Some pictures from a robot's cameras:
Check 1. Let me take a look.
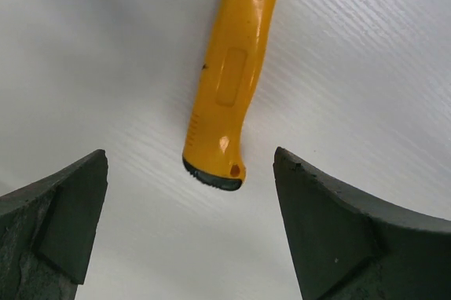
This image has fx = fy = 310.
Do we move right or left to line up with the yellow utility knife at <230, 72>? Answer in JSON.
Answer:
{"result": "right"}
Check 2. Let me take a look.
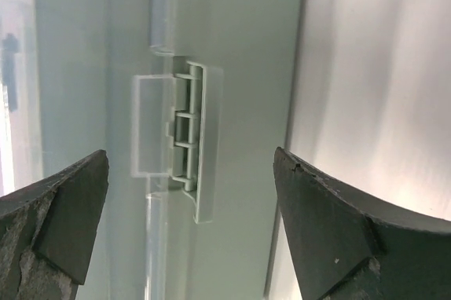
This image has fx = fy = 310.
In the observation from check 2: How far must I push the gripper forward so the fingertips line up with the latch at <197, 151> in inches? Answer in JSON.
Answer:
{"result_in": 1.2}
